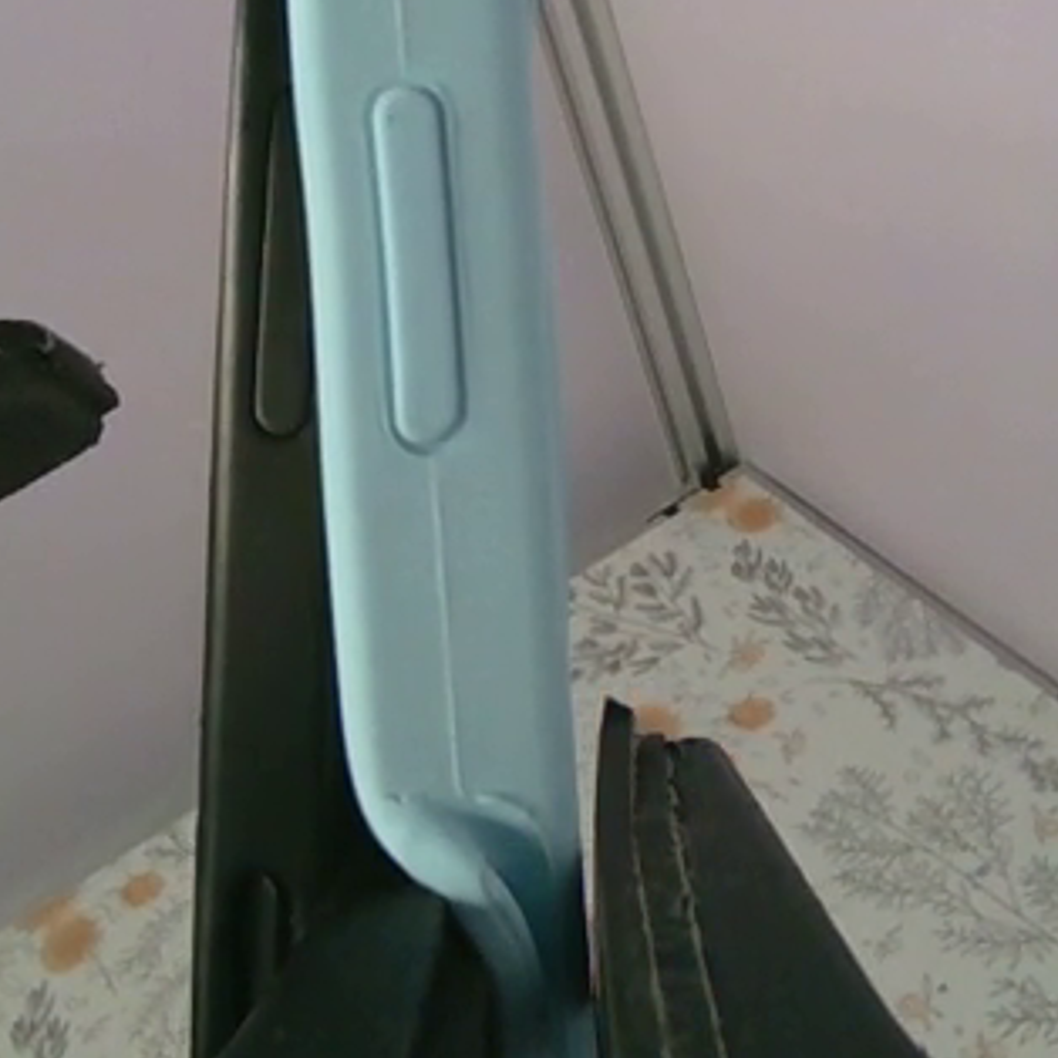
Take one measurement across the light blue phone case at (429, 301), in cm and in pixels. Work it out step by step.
Actual size ≈ 1.2 cm
Endpoints: (316, 307), (551, 296)
Size in pixels = √((551 - 316)² + (307 - 296)²) = 235 px
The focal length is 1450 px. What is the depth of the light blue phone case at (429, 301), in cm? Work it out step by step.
Depth = focal length × actual size / size in pixels = 1450 × 1.2 / 235 = 7.4 cm
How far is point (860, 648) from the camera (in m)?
0.69
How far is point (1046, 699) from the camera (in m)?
0.64
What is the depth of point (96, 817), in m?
0.78
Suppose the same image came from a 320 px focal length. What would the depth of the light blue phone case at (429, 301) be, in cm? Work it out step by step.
Depth = focal length × actual size / size in pixels = 320 × 1.2 / 235 = 1.6 cm
